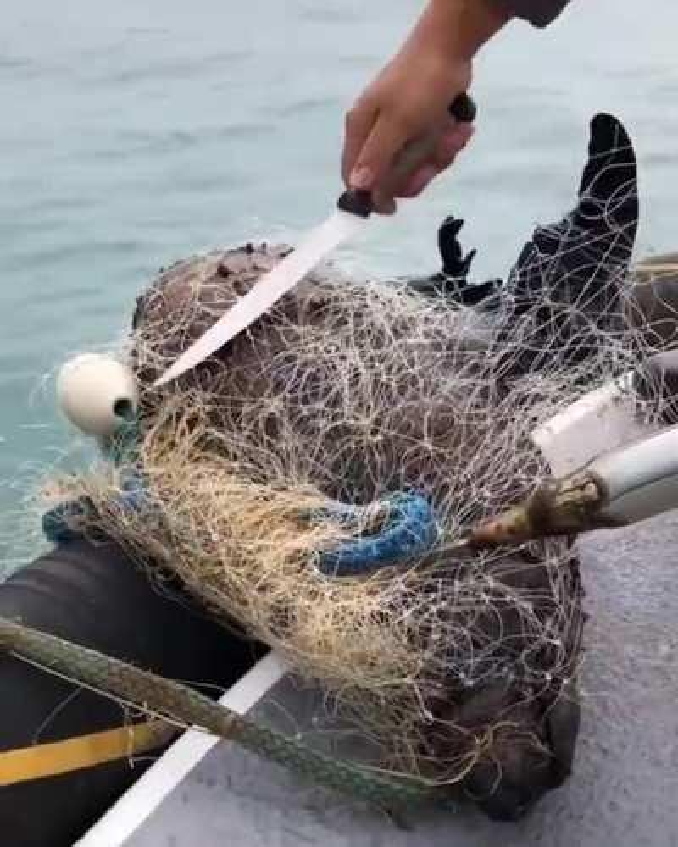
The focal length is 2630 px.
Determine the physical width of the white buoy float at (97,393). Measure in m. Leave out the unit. 0.07
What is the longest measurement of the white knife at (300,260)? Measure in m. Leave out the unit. 0.35
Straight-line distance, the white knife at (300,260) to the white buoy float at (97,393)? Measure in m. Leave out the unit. 0.20
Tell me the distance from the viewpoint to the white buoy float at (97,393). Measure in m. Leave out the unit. 2.17
